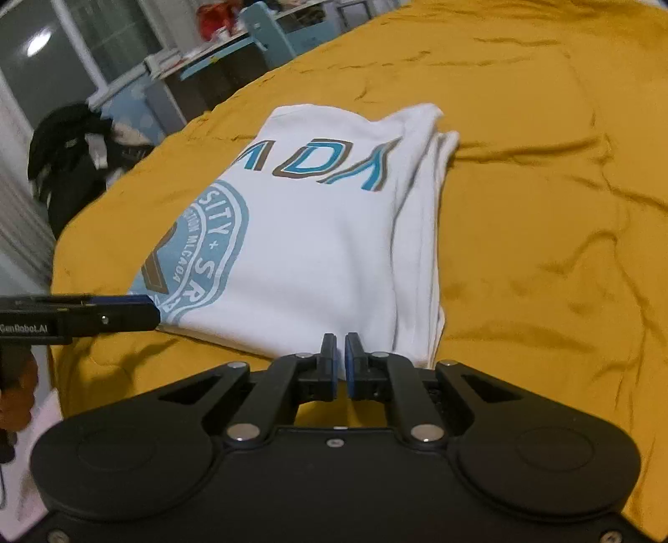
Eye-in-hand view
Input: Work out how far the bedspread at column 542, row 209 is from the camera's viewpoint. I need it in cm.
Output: About 19.0 cm from the camera.
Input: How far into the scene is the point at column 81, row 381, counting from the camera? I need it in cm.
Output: That's 19.8 cm.
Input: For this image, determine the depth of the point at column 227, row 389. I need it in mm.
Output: The depth is 76 mm.
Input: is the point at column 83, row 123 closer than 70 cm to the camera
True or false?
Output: false
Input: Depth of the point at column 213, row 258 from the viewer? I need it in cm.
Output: It's about 22.0 cm away.
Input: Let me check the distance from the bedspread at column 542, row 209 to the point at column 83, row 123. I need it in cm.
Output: Just about 178.2 cm.
